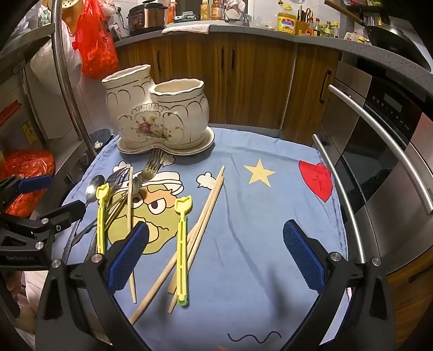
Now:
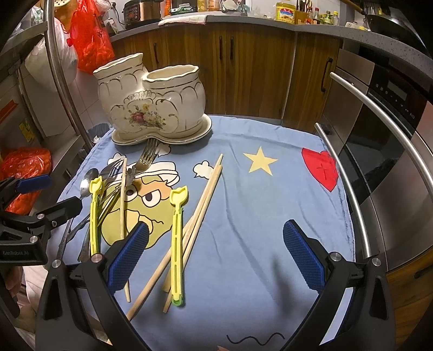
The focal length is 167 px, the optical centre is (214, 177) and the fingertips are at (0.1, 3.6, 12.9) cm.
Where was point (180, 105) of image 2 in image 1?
[186, 119]
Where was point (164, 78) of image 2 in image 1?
[172, 93]
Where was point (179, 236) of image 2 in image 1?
[184, 242]
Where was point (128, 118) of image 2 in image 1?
[135, 128]
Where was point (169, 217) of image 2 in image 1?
[174, 224]
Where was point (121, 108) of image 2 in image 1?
[129, 119]
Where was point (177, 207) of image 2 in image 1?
[181, 215]
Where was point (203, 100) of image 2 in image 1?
[207, 114]
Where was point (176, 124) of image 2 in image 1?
[181, 136]
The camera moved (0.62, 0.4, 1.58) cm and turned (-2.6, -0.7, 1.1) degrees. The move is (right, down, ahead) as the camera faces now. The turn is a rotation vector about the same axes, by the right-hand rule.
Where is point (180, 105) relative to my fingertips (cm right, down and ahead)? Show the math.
Same point in image 1: (186, 119)
Lens distortion: small
With the camera's turn undone = (186, 119) rotated by (2.6, 0.7, -1.1) degrees = (186, 111)
Parallax in x = 186 - 180 = 6 px, too small to triangulate
Depth ~ 19.9 cm
Right of the camera ~ -4.4 cm
Down from the camera ~ -9.3 cm
Offset = (right, down, depth) - fingertips = (-4.4, -9.3, 19.9) - (0.1, 3.6, 12.9) = (-4.5, -12.9, 7.0) cm
Between the fingers? no
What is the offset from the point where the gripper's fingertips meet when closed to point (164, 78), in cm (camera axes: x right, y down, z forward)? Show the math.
Same point in image 1: (172, 93)
Lens distortion: too large to triangulate
Depth ~ 17.3 cm
Right of the camera ~ -6.1 cm
Down from the camera ~ -12.2 cm
Offset = (right, down, depth) - fingertips = (-6.1, -12.2, 17.3) - (0.1, 3.6, 12.9) = (-6.2, -15.8, 4.4) cm
Between the fingers? no
